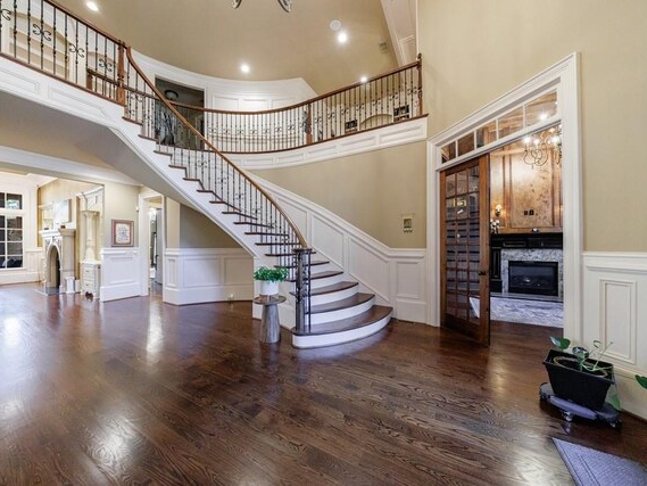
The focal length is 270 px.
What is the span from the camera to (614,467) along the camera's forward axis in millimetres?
1526

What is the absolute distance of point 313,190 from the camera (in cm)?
536

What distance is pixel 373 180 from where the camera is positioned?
187 inches

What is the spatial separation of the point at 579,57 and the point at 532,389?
2.75 meters

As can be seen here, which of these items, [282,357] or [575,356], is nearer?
[575,356]

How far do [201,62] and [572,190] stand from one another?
749cm

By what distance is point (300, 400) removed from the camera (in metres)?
2.15

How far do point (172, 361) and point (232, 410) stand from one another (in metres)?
1.25

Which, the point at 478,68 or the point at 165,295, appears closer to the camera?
the point at 478,68

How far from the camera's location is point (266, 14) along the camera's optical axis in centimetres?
517

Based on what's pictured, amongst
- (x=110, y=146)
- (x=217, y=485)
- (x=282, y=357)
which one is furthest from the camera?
(x=110, y=146)

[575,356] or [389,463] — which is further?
[575,356]

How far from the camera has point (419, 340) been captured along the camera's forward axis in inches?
137

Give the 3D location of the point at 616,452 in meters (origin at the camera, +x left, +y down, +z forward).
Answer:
(-1.71, 1.23, 1.65)

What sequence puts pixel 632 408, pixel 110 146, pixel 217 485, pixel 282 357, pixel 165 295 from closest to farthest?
pixel 217 485
pixel 632 408
pixel 282 357
pixel 110 146
pixel 165 295

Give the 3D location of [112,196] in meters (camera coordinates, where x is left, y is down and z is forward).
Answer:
(4.83, -1.06, 6.01)

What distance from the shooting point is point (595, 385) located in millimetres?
1913

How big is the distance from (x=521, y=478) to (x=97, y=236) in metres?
8.44

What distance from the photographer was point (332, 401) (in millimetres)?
2146

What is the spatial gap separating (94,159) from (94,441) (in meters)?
5.10

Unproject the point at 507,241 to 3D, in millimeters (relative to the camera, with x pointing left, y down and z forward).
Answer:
(-4351, -26, 6581)

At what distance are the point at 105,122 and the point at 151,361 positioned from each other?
304 cm

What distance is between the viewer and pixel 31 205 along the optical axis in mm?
8788
